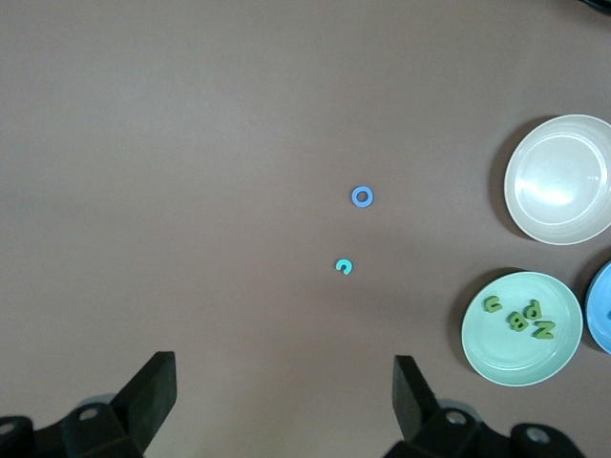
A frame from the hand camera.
<question>Could you tell me the width of the green plate? Report lengths in centimetres. Round it. Answer in JSON.</question>
<answer>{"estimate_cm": 19}</answer>
